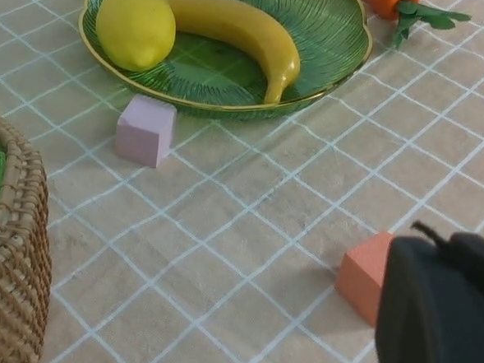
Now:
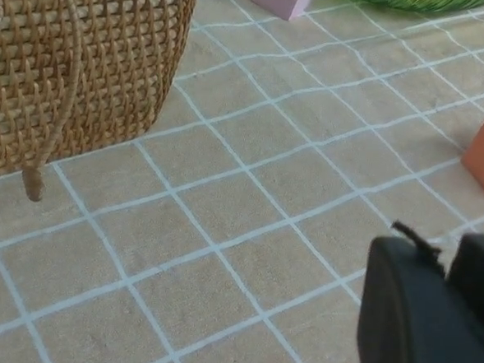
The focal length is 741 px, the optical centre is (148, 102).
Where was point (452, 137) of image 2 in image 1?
[324, 260]
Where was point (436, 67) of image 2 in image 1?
[300, 174]
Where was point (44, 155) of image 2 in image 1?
out of view
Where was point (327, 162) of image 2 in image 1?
[212, 338]
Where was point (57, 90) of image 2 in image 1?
out of view
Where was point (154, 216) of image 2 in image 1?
out of view
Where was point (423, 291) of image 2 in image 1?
on the gripper
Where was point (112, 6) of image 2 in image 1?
out of view
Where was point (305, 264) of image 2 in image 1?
out of view
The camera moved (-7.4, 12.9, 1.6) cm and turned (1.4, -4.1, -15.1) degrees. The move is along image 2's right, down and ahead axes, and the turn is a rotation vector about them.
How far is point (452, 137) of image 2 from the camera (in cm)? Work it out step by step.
Same point in image 1: (324, 260)
Lens distortion: small
Without the rotation = (324, 260) rotated by (-1.4, 4.1, 15.1) degrees = (331, 330)
Parallax in y = 330 − 137 = 193 px
Pixels from centre = 330 − 102 = 228 px
Depth = (focal length × move down − pixels from centre × move ahead) ÷ parallax = (741 × 12.9 − 228 × 1.6) ÷ 193 = (9558.9 − 364.8) ÷ 193 = 9194.1 ÷ 193 = 47.6 cm
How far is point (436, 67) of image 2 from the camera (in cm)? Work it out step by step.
Same point in image 1: (300, 174)
Lens distortion: small
Without the rotation = (300, 174) rotated by (-1.4, 4.1, 15.1) degrees = (329, 238)
Parallax in y = 238 − 67 = 171 px
Pixels from centre = 238 − 102 = 136 px
Depth = (focal length × move down − pixels from centre × move ahead) ÷ parallax = (741 × 12.9 − 136 × 1.6) ÷ 171 = (9558.9 − 217.6) ÷ 171 = 9341.3 ÷ 171 = 54.6 cm
